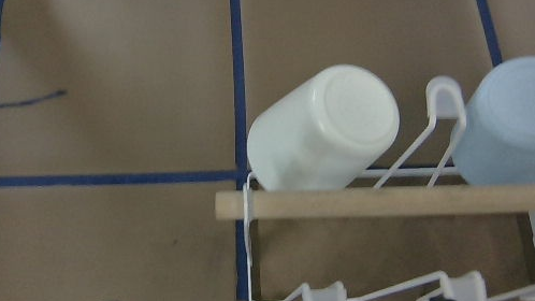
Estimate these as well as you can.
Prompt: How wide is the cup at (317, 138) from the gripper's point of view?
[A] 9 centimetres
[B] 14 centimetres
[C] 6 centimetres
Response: [C] 6 centimetres

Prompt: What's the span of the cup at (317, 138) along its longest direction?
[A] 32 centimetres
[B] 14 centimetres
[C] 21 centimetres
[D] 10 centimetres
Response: [D] 10 centimetres

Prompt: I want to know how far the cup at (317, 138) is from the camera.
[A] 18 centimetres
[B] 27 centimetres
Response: [B] 27 centimetres

